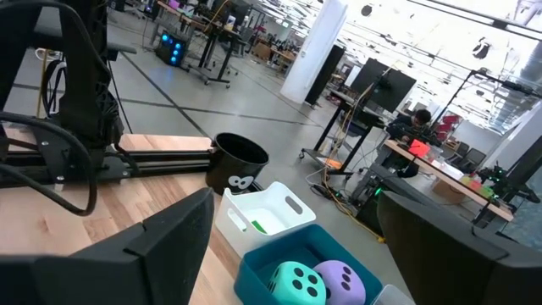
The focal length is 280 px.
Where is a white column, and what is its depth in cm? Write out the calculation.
Pixel: (317, 47)
Edges: (304, 43), (327, 55)
Apparent span = sqrt((327 - 304)**2 + (55 - 43)**2) = 26 px
Real span ~ 51.0 cm
Distance from the camera = focal length * real span / apparent span = 280 * 51.0 / 26 = 549.2 cm
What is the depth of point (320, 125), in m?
6.00
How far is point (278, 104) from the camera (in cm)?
601.5
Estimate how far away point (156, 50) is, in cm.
498.7
